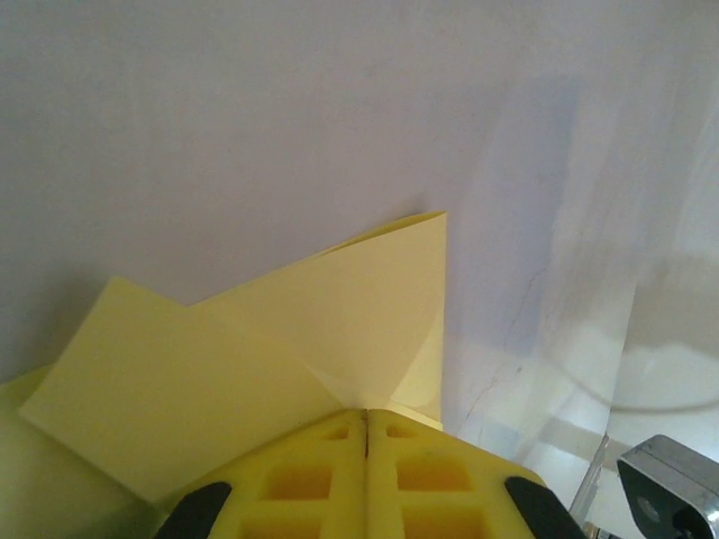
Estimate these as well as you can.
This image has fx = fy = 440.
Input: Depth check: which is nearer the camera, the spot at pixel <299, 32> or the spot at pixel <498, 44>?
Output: spot at pixel <299, 32>
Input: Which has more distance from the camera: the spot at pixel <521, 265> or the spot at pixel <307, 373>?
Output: spot at pixel <521, 265>
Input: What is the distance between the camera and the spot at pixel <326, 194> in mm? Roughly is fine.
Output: 78
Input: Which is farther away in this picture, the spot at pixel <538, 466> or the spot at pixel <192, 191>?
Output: spot at pixel <538, 466>
